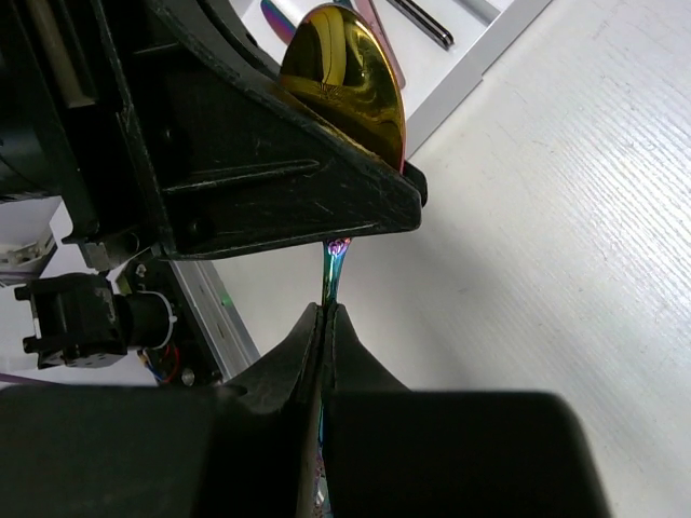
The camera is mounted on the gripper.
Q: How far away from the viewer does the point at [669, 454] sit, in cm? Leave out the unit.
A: 24.9
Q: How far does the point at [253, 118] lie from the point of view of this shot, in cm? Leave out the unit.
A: 12.5
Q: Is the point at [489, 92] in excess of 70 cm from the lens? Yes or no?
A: No.
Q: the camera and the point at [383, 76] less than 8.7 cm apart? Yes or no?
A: No.
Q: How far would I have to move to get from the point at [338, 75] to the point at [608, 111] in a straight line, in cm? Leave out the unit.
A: 22.8
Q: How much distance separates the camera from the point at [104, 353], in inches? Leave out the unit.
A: 15.3
